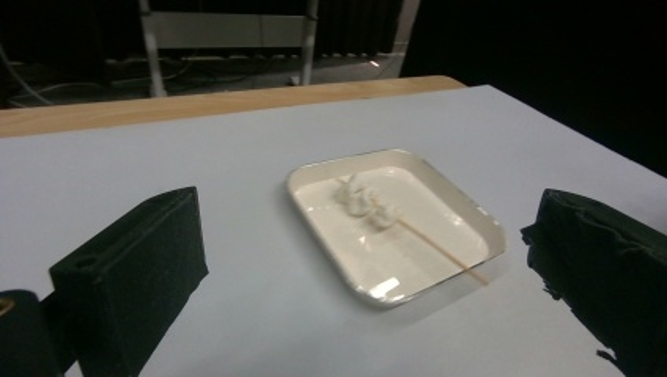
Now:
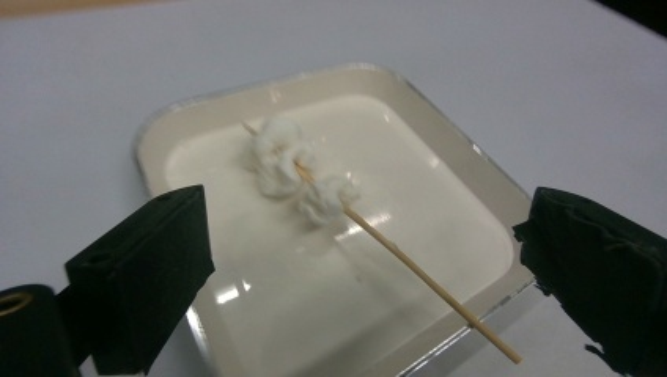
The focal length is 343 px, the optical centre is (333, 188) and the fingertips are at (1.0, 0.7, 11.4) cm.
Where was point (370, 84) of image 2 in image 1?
[401, 160]
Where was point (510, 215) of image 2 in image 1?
[487, 233]
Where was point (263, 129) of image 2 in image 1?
[350, 180]
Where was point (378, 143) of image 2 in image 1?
[408, 191]
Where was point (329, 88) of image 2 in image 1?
[380, 161]
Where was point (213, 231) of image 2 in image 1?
[324, 233]
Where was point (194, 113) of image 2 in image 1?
[311, 171]
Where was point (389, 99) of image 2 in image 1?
[411, 169]
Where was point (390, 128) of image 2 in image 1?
[414, 184]
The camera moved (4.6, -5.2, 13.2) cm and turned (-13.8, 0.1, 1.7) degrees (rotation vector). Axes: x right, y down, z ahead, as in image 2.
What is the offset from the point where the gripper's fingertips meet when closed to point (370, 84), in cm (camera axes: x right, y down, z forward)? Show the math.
Same point in image 1: (401, 160)
Lens distortion: small
With the camera's turn undone = (401, 160) rotated by (13.8, -0.1, -1.7) degrees = (402, 71)
Shift in x = 402 − 370 = 32 px
Pixels from centre = 402 − 333 = 69 px
Depth = (focal length × move right − pixels from centre × move ahead) ÷ shift = (343 × 4.6 − 69 × 13.2) ÷ 32 = (1577.8 − 910.8) ÷ 32 = 667 ÷ 32 = 20.8 cm
Right of the camera = (x − centre x) × depth ÷ focal length = (370 − 333) × 20.8 ÷ 343 = 2.2 cm
Down from the camera = (y − centre y) × depth ÷ focal length = (84 − 188) × 20.8 ÷ 343 = -6.3 cm
From the fingertips = (right, down, depth) − fingertips = (2.2, -6.3, 20.8) − (1.0, 0.7, 11.4) = (1.2, -7.0, 9.4) cm
Is that point where the fingertips would close? no
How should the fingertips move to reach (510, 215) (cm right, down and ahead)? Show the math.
Same point in image 1: (487, 233)
Lens distortion: small
With the camera's turn undone = (487, 233) rotated by (13.8, -0.1, -1.7) degrees = (486, 145)
Shift in y = 145 − 215 = -70 px
Pixels from centre = 145 − 188 = -43 px
Depth = (focal length × move down − pixels from centre × move ahead) ÷ shift = (343 × (-5.2) − (-43) × 13.2) ÷ (-70) = (-1783.6 − (-567.6)) ÷ (-70) = -1216 ÷ (-70) = 17.4 cm
Right of the camera = (x − centre x) × depth ÷ focal length = (510 − 333) × 17.4 ÷ 343 = 9.0 cm
Down from the camera = (y − centre y) × depth ÷ focal length = (215 − 188) × 17.4 ÷ 343 = 1.4 cm
From the fingertips = (right, down, depth) − fingertips = (9.0, 1.4, 17.4) − (1.0, 0.7, 11.4) = (8.0, 0.7, 6.0) cm
Is that point where the fingertips would close? no
